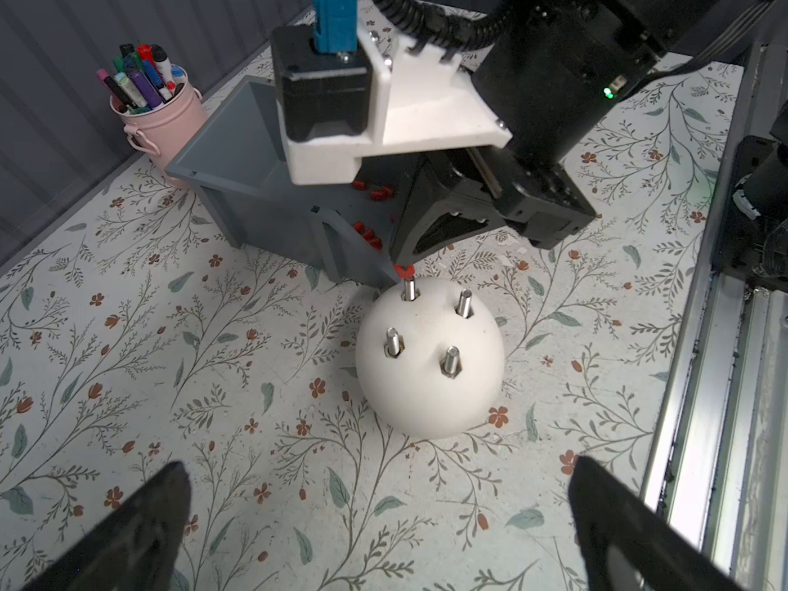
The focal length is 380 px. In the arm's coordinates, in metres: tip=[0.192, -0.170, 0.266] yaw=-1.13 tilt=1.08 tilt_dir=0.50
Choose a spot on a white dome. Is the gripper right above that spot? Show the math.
White dome: at (430, 389)
Going straight down, the gripper lands at: (409, 522)
Offset right in the image ≈ 0.021 m
Offset up in the image ≈ 0.068 m
Image right, in the arm's axes = (cos(yaw), sin(yaw)) = (cos(-1.13), sin(-1.13)) = (0.427, -0.904)
Image up, in the arm's axes = (-sin(yaw), cos(yaw)) = (0.904, 0.427)
Move = offset right × image right + offset up × image up = 0.021 × (0.427, -0.904) + 0.068 × (0.904, 0.427) = (0.070, 0.010) m
Goal = tip + move = (0.192, -0.170) + (0.070, 0.010) = (0.262, -0.160) m
Length of the move = √(0.070² + 0.010²) = 0.071 m
Lined up (within 0.02 m)? 0.071 ≥ 0.02, so no
